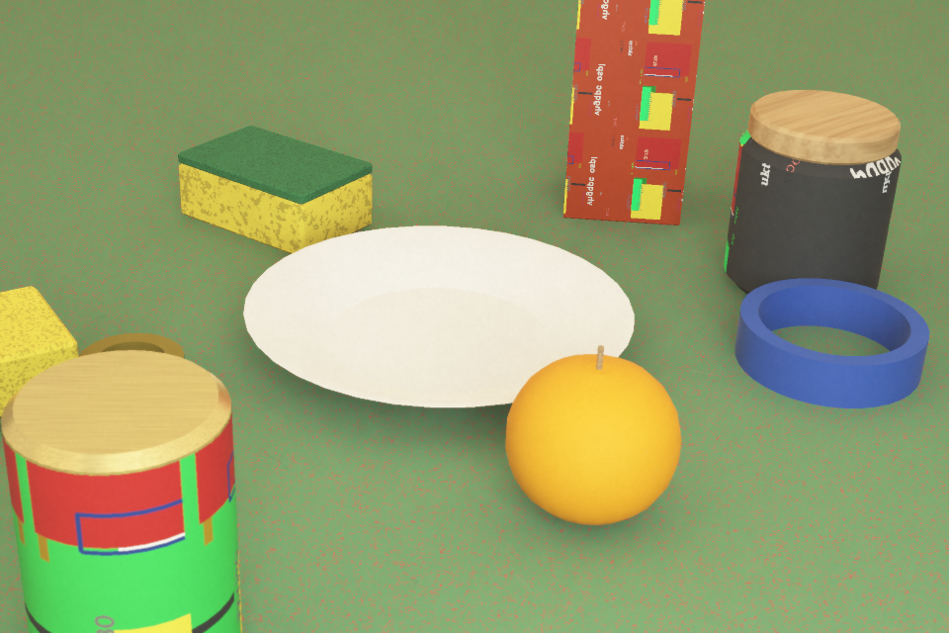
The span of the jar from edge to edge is 8.3 centimetres.
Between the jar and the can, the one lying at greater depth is the jar.
